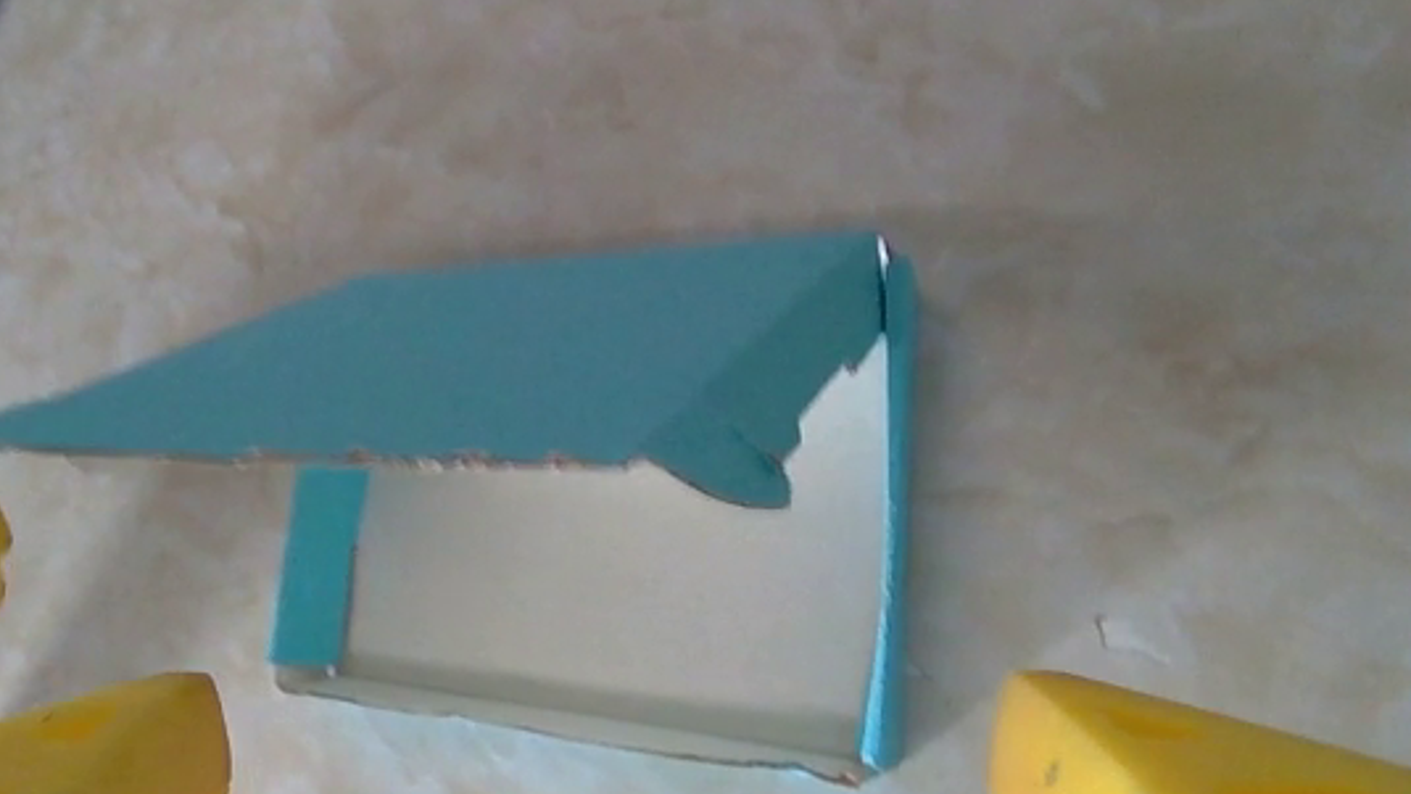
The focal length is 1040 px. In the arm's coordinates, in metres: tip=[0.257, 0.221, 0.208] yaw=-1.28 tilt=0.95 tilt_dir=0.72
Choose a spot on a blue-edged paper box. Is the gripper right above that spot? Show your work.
Blue-edged paper box: pixel (597, 507)
Where the gripper would land: (1011, 735)
Error right in the picture ≈ -0.114 m
Error up in the picture ≈ 0.069 m
Picture right, in the arm's axes = (cos(yaw), sin(yaw)) = (cos(-1.28), sin(-1.28)) = (0.287, -0.958)
Picture up, in the arm's axes = (-sin(yaw), cos(yaw)) = (0.958, 0.287)
Move = error right · picture right + error up · picture up = -0.114 · (0.287, -0.958) + 0.069 · (0.958, 0.287) = (0.033, 0.129) m
New position = tip + move = (0.257, 0.221) + (0.033, 0.129) = (0.290, 0.350) m
Distance to move = √(0.033² + 0.129²) = 0.133 m
Lined up (within 0.02 m)? 0.133 ≥ 0.02, so no
